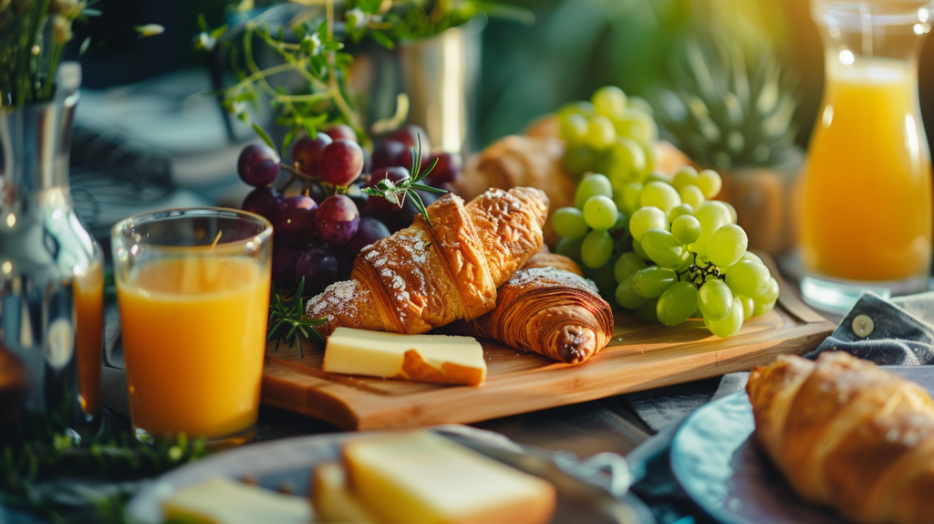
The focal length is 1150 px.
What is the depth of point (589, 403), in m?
0.580
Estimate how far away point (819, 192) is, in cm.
74.0
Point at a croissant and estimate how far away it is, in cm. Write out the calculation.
Location: (437, 265)
Opposite edges: (316, 328), (547, 206)
Size in pixels = √((547 − 316)² + (328 − 206)²) = 261 px
Physical size ≈ 13.5 cm
Depth = focal length × physical size ÷ size in pixels = 1150 × 13.5 ÷ 261 = 59.5 cm
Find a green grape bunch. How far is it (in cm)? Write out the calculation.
Location: (668, 248)
Opposite edges: (575, 200), (774, 303)
Size in pixels = √((774 − 575)² + (303 − 200)²) = 224 px
Physical size ≈ 12.2 cm
Depth = focal length × physical size ÷ size in pixels = 1150 × 12.2 ÷ 224 = 62.6 cm
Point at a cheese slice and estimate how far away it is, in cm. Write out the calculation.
Location: (406, 357)
Opposite edges: (324, 350), (484, 362)
Size in pixels = √((484 − 324)² + (362 − 350)²) = 160 px
Physical size ≈ 7.8 cm
Depth = focal length × physical size ÷ size in pixels = 1150 × 7.8 ÷ 160 = 56.1 cm
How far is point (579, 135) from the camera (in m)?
0.794
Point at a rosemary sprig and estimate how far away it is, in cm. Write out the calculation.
Location: (409, 185)
Opposite edges: (388, 200), (437, 162)
Size in pixels = √((437 − 388)² + (200 − 162)²) = 62 px
Physical size ≈ 3.2 cm
Depth = focal length × physical size ÷ size in pixels = 1150 × 3.2 ÷ 62 = 59.4 cm
